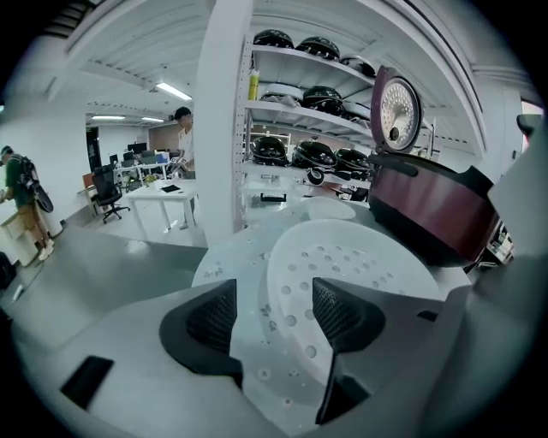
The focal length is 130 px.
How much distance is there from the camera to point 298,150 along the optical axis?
1.08 m

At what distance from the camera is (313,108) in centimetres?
71.2

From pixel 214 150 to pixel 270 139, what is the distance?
49.8cm

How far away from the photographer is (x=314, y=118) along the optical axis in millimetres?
760

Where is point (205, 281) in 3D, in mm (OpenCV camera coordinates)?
(-85, 79, 142)

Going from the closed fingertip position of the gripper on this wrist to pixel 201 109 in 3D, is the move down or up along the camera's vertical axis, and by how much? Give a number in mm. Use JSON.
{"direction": "up", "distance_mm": 680}

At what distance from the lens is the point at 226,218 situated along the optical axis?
958 millimetres

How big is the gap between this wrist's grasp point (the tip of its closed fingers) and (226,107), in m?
0.89

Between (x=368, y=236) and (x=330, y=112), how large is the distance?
97.4 centimetres

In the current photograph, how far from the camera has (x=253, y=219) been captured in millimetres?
1006

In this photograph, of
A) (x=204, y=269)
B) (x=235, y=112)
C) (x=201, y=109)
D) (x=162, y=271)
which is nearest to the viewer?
(x=204, y=269)

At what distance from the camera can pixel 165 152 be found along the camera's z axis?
3246mm

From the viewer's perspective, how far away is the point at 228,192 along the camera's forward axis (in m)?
0.86

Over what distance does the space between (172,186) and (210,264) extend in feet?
4.92

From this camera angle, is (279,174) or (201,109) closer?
(201,109)

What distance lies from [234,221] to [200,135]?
0.65 metres

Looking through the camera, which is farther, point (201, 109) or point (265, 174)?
point (265, 174)

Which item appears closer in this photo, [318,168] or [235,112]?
[235,112]

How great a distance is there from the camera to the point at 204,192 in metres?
0.82

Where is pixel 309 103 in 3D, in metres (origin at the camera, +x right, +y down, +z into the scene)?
(0.255, -0.831, 0.730)

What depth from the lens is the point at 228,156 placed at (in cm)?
77.0

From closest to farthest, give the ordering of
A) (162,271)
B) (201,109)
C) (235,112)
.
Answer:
(201,109), (235,112), (162,271)

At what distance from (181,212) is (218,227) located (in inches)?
72.63

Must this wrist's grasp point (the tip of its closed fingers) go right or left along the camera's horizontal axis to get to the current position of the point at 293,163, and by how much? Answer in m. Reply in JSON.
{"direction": "right", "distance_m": 0.171}

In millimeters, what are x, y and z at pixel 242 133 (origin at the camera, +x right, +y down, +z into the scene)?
(-202, -556, 739)

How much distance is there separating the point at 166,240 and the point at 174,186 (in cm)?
89.3

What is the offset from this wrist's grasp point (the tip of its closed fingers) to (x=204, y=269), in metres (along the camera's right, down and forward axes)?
(-0.100, 0.015, 0.043)
